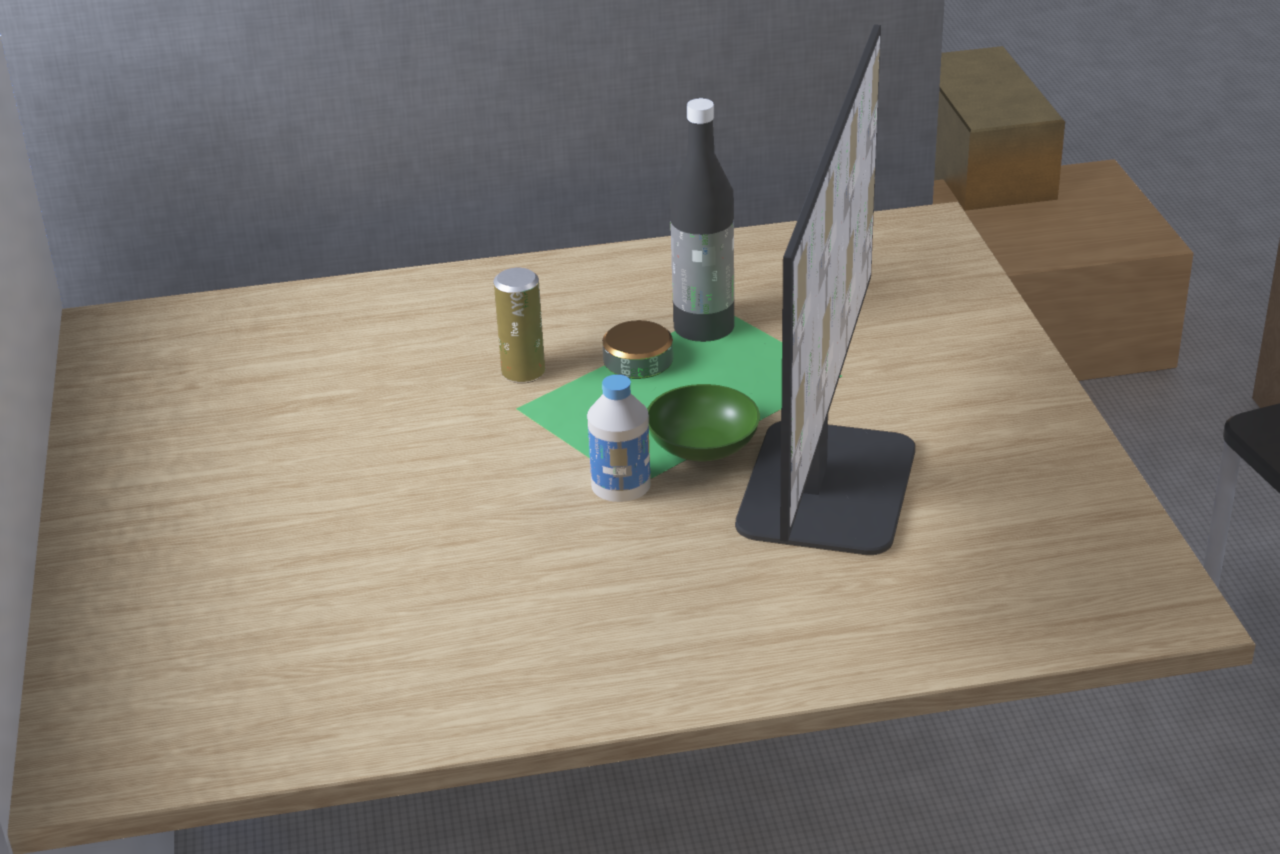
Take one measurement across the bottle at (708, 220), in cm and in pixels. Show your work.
True size ≈ 7.5 cm
Edges: (670, 220), (733, 220)
Apparent size = 733 − 670 = 63 px
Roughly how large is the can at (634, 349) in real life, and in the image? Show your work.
True size ≈ 8.2 cm
Edges: (603, 349), (672, 349)
Apparent size = 672 − 603 = 69 px
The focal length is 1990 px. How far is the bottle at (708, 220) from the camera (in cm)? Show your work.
Distance = focal length × true size / apparent size = 1990 × 7.5 / 63 = 236.9 cm
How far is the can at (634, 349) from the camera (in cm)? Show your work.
Distance = focal length × true size / apparent size = 1990 × 8.2 / 69 = 236.5 cm
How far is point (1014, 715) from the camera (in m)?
3.149
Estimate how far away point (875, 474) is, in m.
2.194
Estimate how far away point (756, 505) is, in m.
2.154
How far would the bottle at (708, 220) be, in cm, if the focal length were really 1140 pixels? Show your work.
Distance = focal length × true size / apparent size = 1140 × 7.5 / 63 = 135.7 cm
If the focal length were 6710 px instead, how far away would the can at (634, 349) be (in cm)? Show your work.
Distance = focal length × true size / apparent size = 6710 × 8.2 / 69 = 797.4 cm
